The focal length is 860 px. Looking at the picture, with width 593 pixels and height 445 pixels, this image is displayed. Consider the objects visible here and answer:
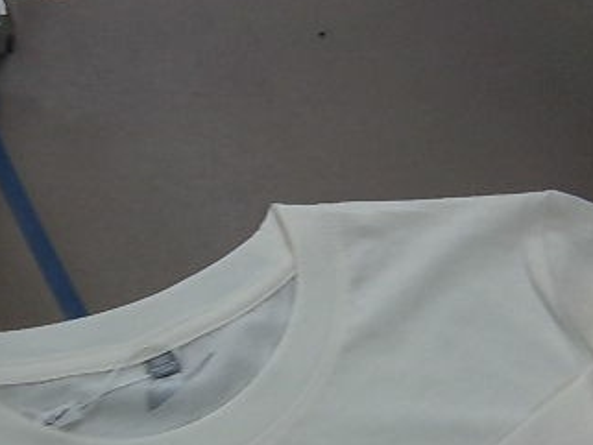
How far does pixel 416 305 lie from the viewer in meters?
0.41

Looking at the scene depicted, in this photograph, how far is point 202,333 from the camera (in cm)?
39.2

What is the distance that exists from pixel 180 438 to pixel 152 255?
0.300ft

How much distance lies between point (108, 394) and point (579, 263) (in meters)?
0.23

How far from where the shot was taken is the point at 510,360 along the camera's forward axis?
0.40 meters

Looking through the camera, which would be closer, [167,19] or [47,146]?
[47,146]

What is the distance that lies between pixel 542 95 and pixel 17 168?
0.905 ft

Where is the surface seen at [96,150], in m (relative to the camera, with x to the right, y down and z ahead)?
(-0.101, -0.037, 0.436)

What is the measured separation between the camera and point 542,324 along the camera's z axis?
0.41 meters

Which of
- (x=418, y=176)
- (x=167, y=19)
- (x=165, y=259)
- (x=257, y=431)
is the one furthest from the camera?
(x=167, y=19)

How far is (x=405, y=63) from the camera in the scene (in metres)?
0.47

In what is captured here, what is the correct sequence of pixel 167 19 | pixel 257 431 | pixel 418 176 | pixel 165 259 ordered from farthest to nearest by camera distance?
1. pixel 167 19
2. pixel 418 176
3. pixel 165 259
4. pixel 257 431

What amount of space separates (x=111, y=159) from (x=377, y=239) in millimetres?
139

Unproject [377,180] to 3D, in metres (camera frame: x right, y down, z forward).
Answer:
(0.041, -0.021, 0.440)

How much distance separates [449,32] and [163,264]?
0.21 m

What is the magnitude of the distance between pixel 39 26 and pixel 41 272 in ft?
0.47

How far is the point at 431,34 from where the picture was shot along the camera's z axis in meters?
0.48

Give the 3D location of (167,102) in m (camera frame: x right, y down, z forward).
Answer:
(-0.068, -0.063, 0.452)

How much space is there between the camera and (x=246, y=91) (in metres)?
0.46

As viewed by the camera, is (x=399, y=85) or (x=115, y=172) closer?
(x=115, y=172)

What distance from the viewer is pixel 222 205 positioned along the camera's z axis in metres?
0.43

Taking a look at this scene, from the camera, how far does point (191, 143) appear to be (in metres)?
0.44

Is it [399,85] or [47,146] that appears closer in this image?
[47,146]
